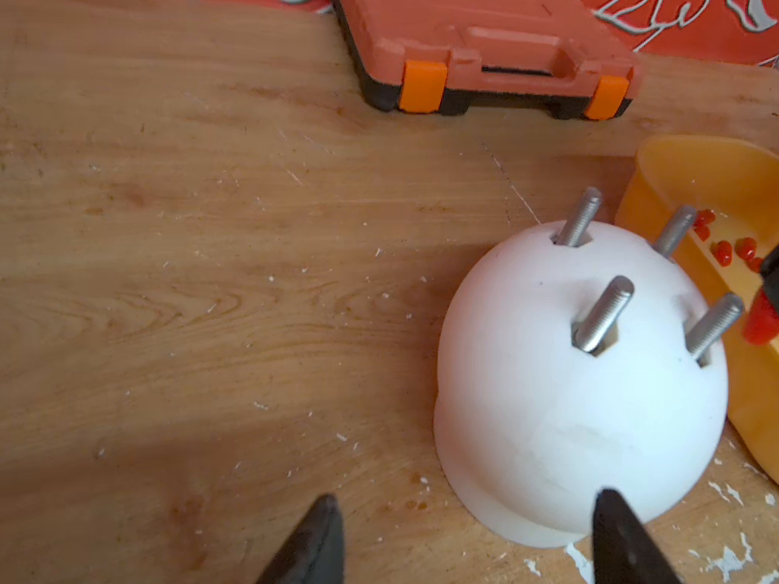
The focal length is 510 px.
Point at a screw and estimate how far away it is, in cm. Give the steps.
Location: (617, 294)
Endpoints: (577, 348), (629, 280)
Apparent size = sqrt((629 - 577)**2 + (348 - 280)**2) = 86 px
Actual size ~ 2.7 cm
Distance = focal length * actual size / apparent size = 510 * 2.7 / 86 = 16.0 cm
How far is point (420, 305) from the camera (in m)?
0.29
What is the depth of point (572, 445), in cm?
16.1
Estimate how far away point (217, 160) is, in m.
0.33
